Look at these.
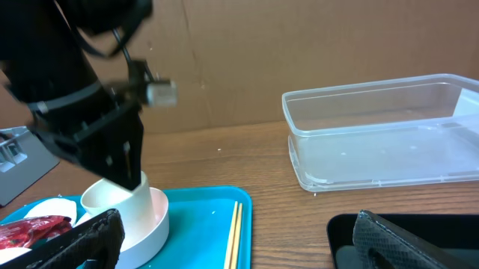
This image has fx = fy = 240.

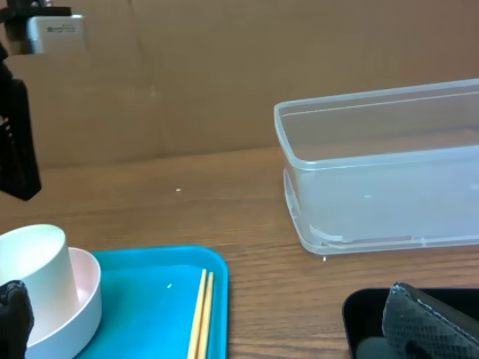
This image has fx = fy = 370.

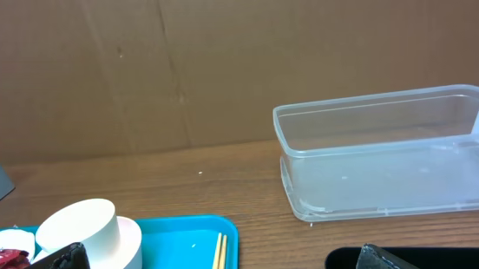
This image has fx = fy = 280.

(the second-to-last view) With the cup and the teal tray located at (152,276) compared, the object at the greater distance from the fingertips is the teal tray.
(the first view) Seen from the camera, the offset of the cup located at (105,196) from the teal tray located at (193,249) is 10.4 centimeters to the left, 7.0 centimeters up and 1.2 centimeters back.
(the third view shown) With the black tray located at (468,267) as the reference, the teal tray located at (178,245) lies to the left in the picture.
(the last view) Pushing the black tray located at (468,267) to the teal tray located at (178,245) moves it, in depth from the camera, farther
